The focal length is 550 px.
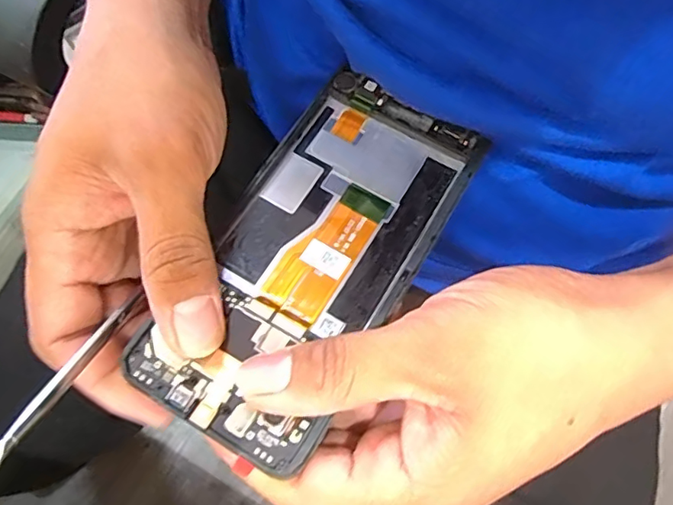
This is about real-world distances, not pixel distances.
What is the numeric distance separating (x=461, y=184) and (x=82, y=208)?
139 mm

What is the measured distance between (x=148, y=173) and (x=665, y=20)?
6.19 inches

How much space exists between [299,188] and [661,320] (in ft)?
0.436

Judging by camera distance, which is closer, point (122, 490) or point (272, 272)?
point (272, 272)

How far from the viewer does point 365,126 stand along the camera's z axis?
23.3 centimetres

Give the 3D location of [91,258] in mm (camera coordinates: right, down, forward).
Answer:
(-85, 2, 191)

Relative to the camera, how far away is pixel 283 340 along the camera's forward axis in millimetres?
193

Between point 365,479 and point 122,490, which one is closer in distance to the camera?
point 365,479

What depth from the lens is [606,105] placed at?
0.606 feet

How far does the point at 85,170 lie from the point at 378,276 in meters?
0.107

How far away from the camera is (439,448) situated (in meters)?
0.159

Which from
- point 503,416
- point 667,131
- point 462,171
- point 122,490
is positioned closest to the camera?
point 503,416

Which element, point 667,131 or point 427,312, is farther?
point 667,131

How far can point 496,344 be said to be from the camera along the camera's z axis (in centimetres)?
15.7

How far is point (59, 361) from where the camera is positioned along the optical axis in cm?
18.8

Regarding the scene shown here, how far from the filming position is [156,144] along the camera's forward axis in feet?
0.570

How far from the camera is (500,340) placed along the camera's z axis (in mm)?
157

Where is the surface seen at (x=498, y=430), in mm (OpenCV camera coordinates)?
(46, 50, 155)

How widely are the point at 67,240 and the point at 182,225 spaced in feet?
0.141

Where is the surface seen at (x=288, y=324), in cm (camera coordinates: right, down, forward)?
(-1.7, 2.5, 19.5)

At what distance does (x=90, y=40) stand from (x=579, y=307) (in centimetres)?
18.1

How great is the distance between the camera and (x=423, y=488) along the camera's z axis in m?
0.160

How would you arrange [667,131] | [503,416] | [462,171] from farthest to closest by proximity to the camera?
[462,171] → [667,131] → [503,416]
